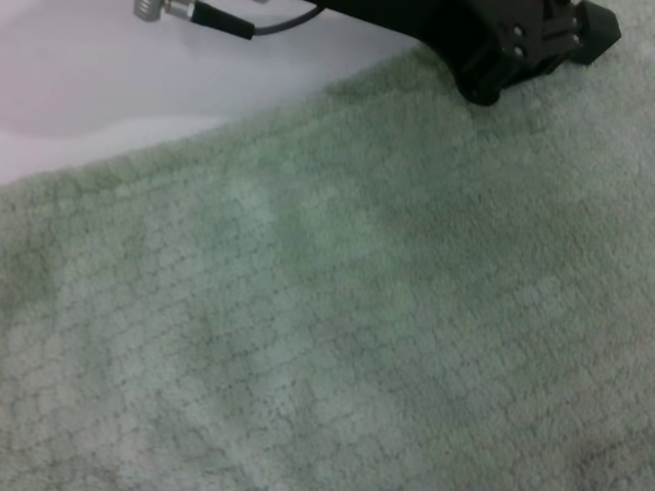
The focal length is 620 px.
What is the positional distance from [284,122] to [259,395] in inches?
4.55

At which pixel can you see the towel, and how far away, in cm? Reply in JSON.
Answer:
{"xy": [308, 308], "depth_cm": 22.9}

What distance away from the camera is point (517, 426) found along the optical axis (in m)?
0.211

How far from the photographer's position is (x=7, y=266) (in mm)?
236

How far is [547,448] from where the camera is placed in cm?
20.7

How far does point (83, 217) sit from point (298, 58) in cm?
11.7

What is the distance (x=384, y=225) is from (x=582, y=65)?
116 millimetres

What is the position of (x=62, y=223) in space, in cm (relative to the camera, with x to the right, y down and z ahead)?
(-10.6, -0.9, 24.4)

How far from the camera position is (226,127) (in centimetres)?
26.5

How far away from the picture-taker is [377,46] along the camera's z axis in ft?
0.933

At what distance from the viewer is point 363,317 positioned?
8.93 inches

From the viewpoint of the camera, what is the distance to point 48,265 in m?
0.238

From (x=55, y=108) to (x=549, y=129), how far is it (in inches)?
8.38

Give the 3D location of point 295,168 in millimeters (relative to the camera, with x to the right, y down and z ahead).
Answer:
(-16, -32, 254)

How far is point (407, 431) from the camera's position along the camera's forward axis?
210 millimetres

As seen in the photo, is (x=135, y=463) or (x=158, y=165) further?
(x=158, y=165)

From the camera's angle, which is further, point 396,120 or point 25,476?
point 396,120
